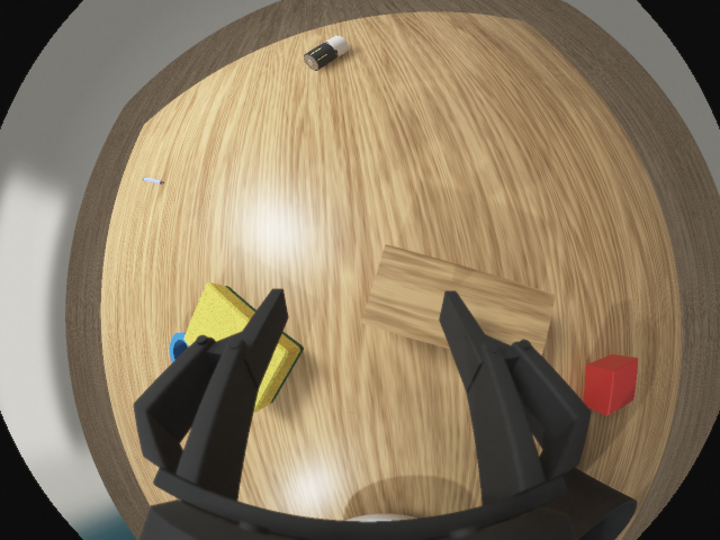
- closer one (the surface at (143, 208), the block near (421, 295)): block near (421, 295)
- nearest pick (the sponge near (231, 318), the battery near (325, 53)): sponge
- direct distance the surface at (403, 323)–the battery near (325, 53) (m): 0.35
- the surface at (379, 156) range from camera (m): 0.21
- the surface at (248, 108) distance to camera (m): 0.27
